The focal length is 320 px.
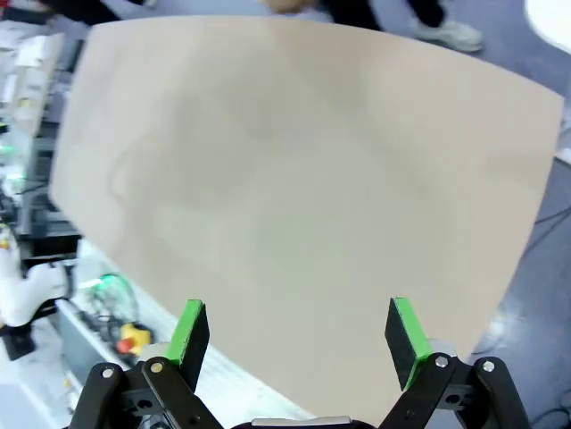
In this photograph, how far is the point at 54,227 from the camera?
6.181ft

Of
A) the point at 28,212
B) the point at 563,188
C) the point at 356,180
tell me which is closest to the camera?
the point at 356,180

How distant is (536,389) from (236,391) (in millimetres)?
1235

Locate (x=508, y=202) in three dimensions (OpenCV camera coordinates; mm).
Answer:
(281, -22, 344)

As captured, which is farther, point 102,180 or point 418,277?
point 102,180

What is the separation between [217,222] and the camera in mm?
548

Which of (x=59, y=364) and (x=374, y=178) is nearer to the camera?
(x=374, y=178)

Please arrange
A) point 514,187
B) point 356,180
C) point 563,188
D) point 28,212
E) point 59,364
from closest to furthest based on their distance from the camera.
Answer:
point 514,187 < point 356,180 < point 563,188 < point 28,212 < point 59,364

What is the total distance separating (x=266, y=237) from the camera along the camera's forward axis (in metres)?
0.503

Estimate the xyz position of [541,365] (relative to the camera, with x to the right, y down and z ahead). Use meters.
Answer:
(1.048, 0.604, 0.933)

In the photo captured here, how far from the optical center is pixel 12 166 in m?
1.509

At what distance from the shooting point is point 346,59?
17.13 inches

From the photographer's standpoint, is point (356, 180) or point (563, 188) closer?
point (356, 180)

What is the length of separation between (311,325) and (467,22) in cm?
133.8

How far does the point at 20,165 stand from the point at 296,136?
1.942m

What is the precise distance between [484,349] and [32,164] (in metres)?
2.481

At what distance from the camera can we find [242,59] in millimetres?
516

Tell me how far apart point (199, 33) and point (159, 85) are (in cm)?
14.1

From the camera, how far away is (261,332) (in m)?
0.514

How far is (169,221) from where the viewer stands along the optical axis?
0.603 m

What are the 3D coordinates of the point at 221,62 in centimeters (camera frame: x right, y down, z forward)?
(-11.9, -28.7, 53.7)

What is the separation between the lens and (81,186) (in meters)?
0.780

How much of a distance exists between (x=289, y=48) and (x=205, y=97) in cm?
18.1
